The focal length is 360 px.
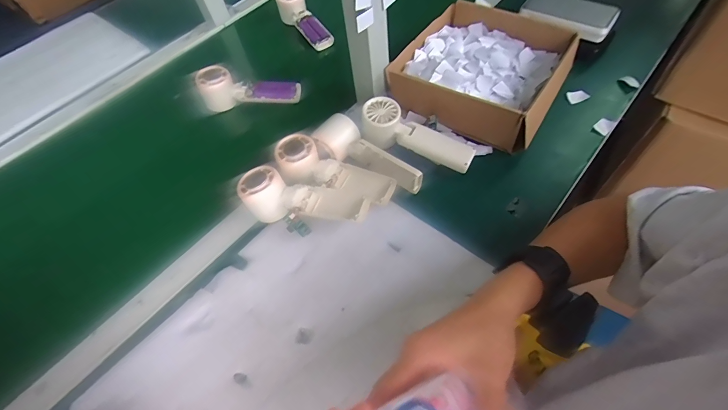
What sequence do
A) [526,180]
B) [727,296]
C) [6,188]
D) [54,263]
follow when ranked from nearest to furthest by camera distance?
[727,296]
[526,180]
[6,188]
[54,263]

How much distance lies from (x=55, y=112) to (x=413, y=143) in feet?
2.176

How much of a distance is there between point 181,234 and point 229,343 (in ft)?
1.642

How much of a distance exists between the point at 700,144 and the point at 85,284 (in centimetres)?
119.1

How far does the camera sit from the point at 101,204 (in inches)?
28.47

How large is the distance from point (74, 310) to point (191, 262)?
1.514 ft

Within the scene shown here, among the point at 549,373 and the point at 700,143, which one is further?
the point at 700,143

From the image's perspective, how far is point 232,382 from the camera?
37.3cm

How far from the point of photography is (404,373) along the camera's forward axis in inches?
10.16

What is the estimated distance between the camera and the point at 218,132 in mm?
763

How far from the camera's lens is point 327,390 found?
367 mm

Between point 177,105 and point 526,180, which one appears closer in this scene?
point 526,180

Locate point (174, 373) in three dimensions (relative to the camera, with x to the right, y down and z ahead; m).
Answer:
(-0.200, 0.178, 0.382)

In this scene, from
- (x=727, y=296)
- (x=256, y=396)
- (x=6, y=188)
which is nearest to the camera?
(x=727, y=296)

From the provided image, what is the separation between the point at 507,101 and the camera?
1.705 ft

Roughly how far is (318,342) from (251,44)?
66.9 cm

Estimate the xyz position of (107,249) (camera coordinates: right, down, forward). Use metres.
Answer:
(-0.526, 0.092, 0.738)

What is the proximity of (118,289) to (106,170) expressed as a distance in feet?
0.826

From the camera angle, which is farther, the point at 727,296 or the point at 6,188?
the point at 6,188

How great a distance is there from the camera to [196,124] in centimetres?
74.3

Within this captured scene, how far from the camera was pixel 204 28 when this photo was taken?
0.739m

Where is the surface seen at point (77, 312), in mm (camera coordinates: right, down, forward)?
(-575, 215, 723)

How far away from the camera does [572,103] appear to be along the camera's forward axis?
557 millimetres
